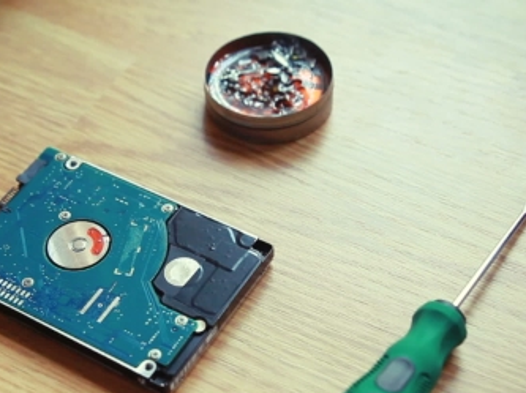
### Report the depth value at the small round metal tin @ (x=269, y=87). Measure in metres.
Around 0.665 metres.

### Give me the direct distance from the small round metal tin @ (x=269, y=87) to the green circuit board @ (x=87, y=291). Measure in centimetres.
I get 13.6 centimetres.

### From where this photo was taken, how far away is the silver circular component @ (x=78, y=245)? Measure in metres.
0.611 metres, roughly.

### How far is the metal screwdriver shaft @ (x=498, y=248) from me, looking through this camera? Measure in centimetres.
Roughly 60.6 centimetres.

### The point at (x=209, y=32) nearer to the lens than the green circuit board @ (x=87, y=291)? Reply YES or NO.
NO

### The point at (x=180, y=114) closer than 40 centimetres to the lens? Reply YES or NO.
NO

